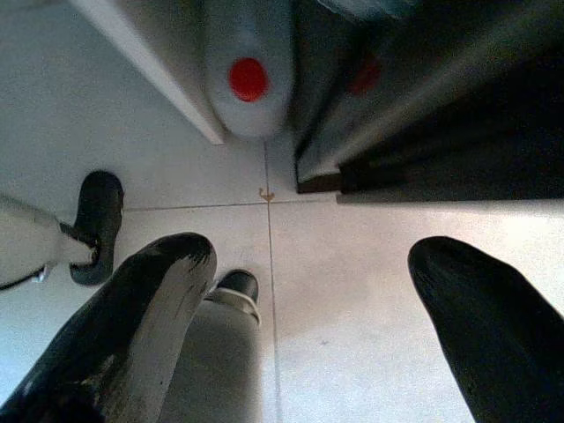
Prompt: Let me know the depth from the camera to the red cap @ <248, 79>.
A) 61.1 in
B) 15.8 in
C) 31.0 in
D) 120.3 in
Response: B

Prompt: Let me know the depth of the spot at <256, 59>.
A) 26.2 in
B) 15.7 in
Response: B

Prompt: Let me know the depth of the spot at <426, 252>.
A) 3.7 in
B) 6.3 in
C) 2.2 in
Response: A

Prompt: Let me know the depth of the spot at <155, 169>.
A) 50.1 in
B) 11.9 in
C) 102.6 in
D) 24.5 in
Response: D

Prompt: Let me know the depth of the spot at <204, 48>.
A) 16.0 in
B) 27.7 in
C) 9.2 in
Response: A

